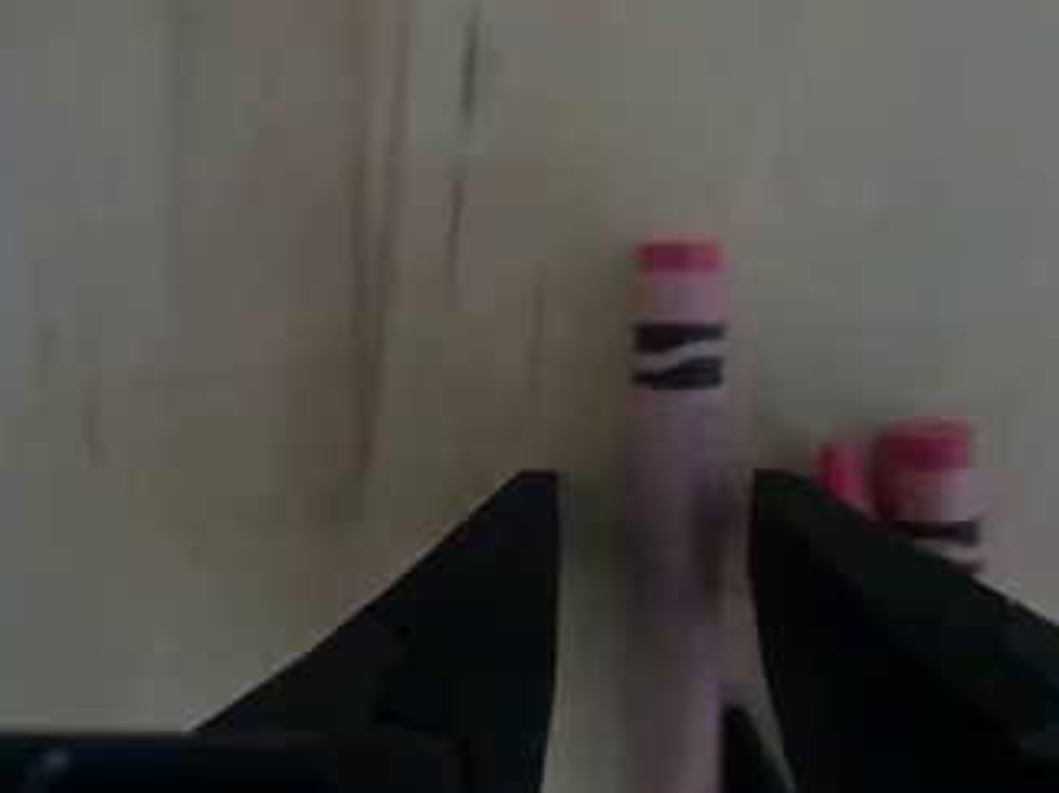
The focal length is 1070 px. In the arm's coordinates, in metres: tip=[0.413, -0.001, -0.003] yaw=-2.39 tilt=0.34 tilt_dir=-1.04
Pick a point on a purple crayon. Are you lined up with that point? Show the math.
Purple crayon: at (683, 440)
Going straight down, the gripper lands at: (662, 510)
Offset right in the image ≈ 0.001 m
Offset up in the image ≈ 0.007 m
Image right, in the arm's axes = (cos(yaw), sin(yaw)) = (cos(-2.39), sin(-2.39)) = (-0.731, -0.683)
Image up, in the arm's axes = (-sin(yaw), cos(yaw)) = (0.683, -0.731)
Move = offset right × image right + offset up × image up = 0.001 × (-0.731, -0.683) + 0.007 × (0.683, -0.731) = (0.004, -0.006) m
New position = tip + move = (0.413, -0.001) + (0.004, -0.006) = (0.417, -0.007) m
Distance to move = √(0.004² + (-0.006)²) = 0.007 m
Lined up (within 0.02 m)? 0.007 < 0.02, so yes
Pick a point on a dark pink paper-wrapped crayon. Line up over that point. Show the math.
Dark pink paper-wrapped crayon: at (922, 450)
Going straight down, the gripper lands at: (662, 510)
Offset right in the image ≈ 0.026 m
Offset up in the image ≈ 0.006 m
Image right, in the arm's axes = (cos(yaw), sin(yaw)) = (cos(-2.39), sin(-2.39)) = (-0.731, -0.683)
Image up, in the arm's axes = (-sin(yaw), cos(yaw)) = (0.683, -0.731)
Move = offset right × image right + offset up × image up = 0.026 × (-0.731, -0.683) + 0.006 × (0.683, -0.731) = (-0.015, -0.022) m
New position = tip + move = (0.413, -0.001) + (-0.015, -0.022) = (0.398, -0.023) m
Distance to move = √((-0.015)² + (-0.022)²) = 0.027 m
Already lined up (within 0.02 m)? 0.027 ≥ 0.02, so no
